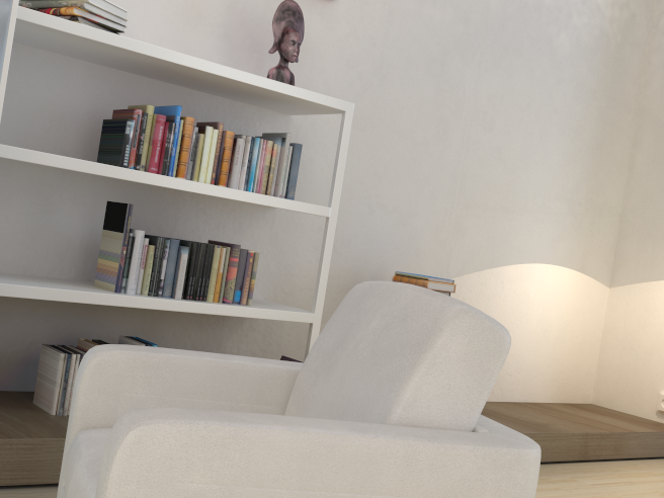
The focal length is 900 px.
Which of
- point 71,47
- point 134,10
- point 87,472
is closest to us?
point 87,472

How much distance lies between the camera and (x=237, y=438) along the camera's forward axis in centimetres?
162

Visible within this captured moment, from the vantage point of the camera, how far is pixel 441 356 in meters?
1.91

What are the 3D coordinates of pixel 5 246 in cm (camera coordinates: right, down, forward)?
(-127, -1, 346)

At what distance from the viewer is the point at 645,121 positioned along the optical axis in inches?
236

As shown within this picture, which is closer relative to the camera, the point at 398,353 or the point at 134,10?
the point at 398,353

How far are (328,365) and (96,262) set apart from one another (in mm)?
1755

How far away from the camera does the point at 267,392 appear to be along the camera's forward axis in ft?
8.04

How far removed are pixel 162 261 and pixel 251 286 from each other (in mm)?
437

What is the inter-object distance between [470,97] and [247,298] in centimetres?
201

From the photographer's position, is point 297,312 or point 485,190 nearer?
point 297,312

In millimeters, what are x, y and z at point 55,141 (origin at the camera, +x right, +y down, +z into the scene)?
(-1105, -430, 3541)

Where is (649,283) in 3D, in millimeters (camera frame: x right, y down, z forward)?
(2035, 224, 5847)

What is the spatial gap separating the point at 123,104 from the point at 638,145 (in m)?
3.71

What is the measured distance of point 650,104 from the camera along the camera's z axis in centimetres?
599

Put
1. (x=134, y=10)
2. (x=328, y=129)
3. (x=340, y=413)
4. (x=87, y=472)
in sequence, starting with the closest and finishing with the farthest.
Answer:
(x=87, y=472), (x=340, y=413), (x=134, y=10), (x=328, y=129)

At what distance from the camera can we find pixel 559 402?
5.83 meters

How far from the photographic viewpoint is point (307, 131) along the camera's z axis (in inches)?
171

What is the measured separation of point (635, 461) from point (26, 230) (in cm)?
356

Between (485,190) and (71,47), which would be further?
(485,190)

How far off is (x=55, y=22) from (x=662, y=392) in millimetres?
4349

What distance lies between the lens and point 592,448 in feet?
16.0

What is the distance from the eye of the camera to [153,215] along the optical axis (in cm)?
385
